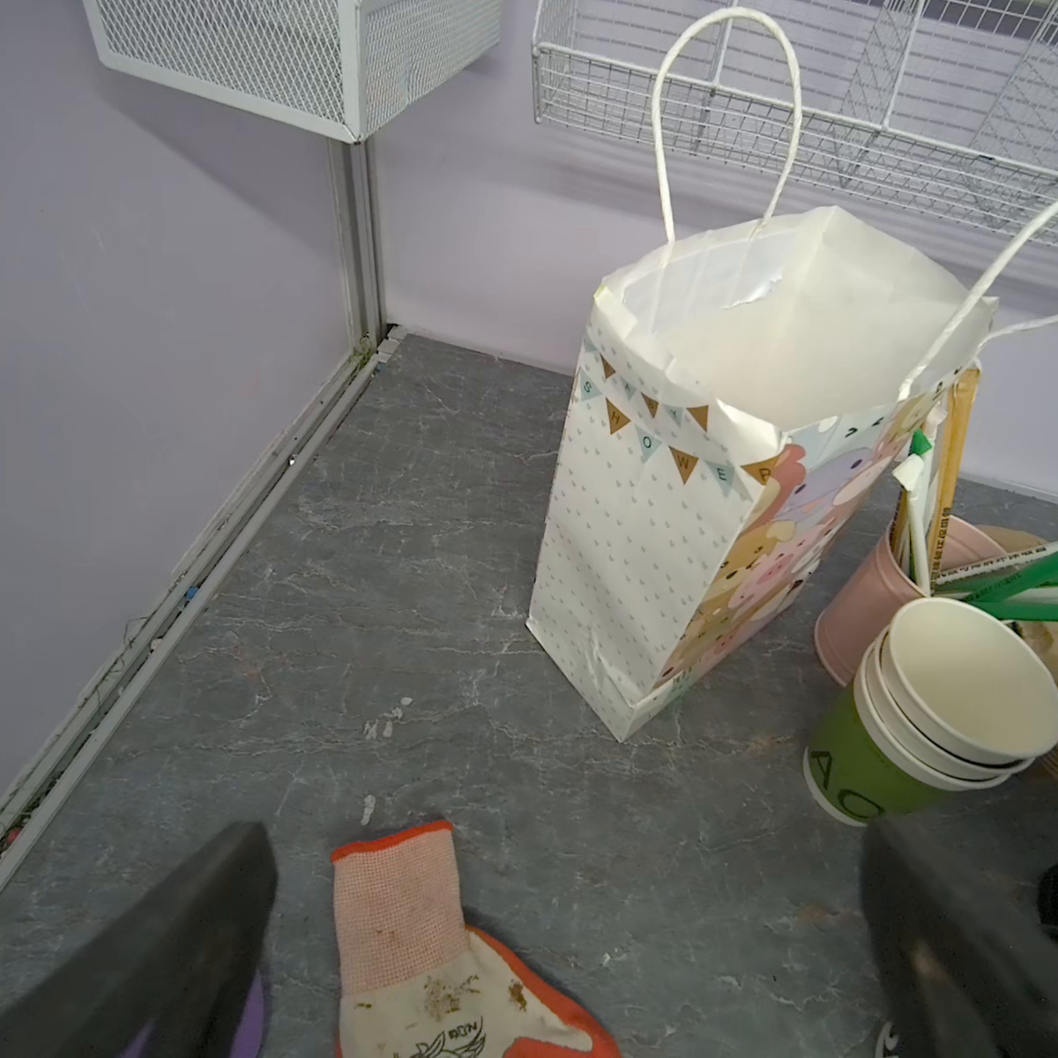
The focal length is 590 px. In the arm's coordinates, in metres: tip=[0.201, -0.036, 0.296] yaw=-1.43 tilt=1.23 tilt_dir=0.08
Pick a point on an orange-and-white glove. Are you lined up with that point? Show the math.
Orange-and-white glove: pixel (439, 994)
Going straight down, the gripper lands at: (462, 1031)
Error right in the image: about -0.012 m
Error up in the image: about 0.014 m
Image right, in the arm's axes = (cos(yaw), sin(yaw)) = (cos(-1.43), sin(-1.43)) = (0.140, -0.990)
Image up, in the arm's axes = (-sin(yaw), cos(yaw)) = (0.990, 0.140)
Move = error right * image right + error up * image up = -0.012 * (0.140, -0.990) + 0.014 * (0.990, 0.140) = (0.012, 0.014) m
New position = tip + move = (0.201, -0.036) + (0.012, 0.014) = (0.213, -0.022) m
Distance to move = sqrt(0.012^2 + 0.014^2) = 0.018 m
Lined up (within 0.02 m)? 0.018 < 0.02, so yes
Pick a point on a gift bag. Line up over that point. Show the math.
Gift bag: pixel (774, 346)
Going straight down, the gripper lands at: (462, 1031)
Error right in the image: about 0.183 m
Error up in the image: about 0.354 m
Image right, in the arm's axes = (cos(yaw), sin(yaw)) = (cos(-1.43), sin(-1.43)) = (0.140, -0.990)
Image up, in the arm's axes = (-sin(yaw), cos(yaw)) = (0.990, 0.140)
Move = error right * image right + error up * image up = 0.183 * (0.140, -0.990) + 0.354 * (0.990, 0.140) = (0.376, -0.132) m
New position = tip + move = (0.201, -0.036) + (0.376, -0.132) = (0.577, -0.168) m
Distance to move = sqrt(0.376^2 + (-0.132)^2) = 0.398 m
Lined up before moving (within 0.02 m)? 0.398 >= 0.02, so no
